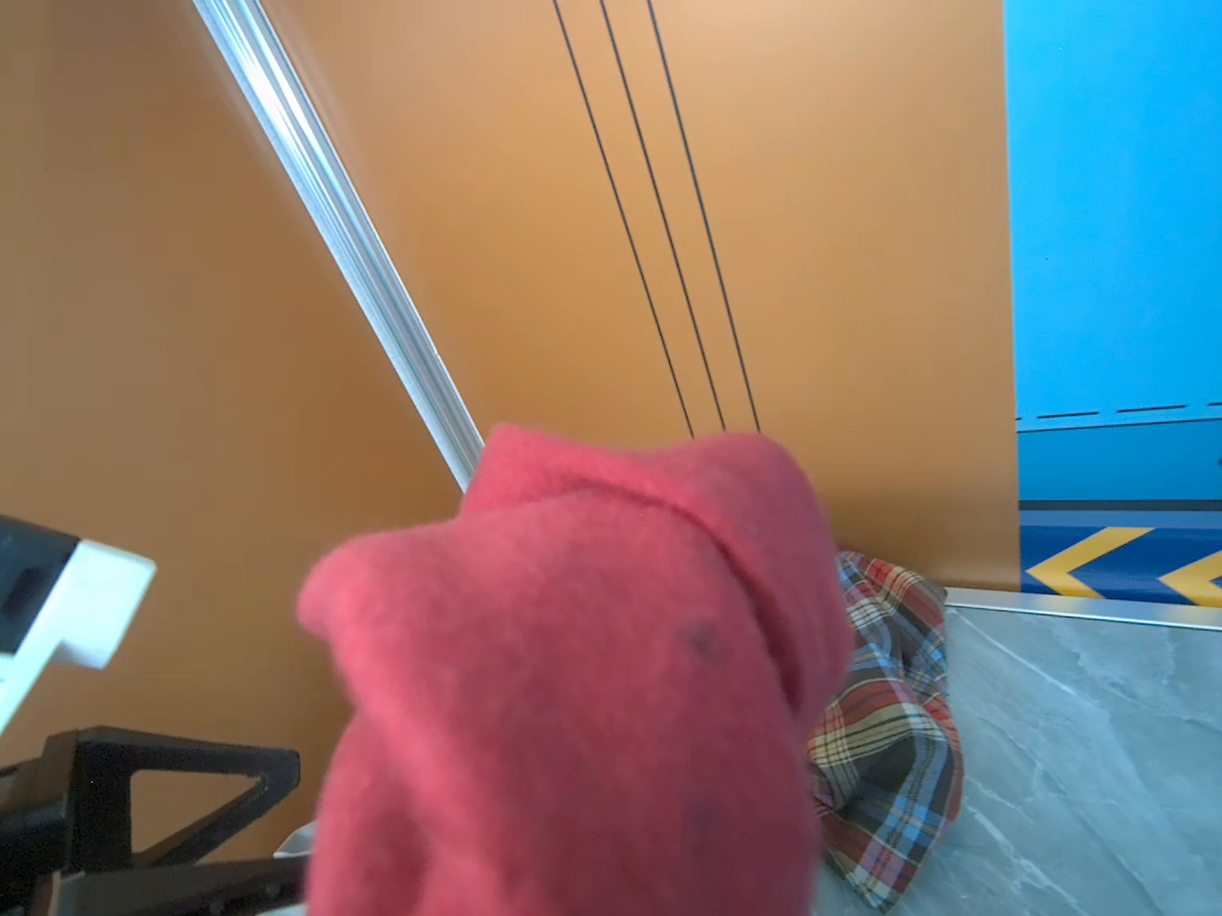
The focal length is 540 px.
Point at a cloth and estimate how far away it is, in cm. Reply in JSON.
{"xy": [887, 765], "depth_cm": 36.6}
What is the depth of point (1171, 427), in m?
0.381
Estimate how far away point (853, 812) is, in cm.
37.1
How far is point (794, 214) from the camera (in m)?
0.422
